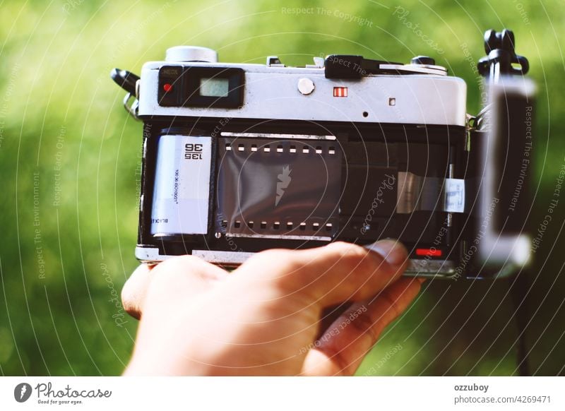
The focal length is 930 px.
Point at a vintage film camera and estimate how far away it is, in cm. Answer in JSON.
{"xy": [335, 157], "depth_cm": 35.8}
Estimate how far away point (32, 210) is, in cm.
44.8
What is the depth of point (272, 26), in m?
0.45
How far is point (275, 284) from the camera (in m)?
0.36
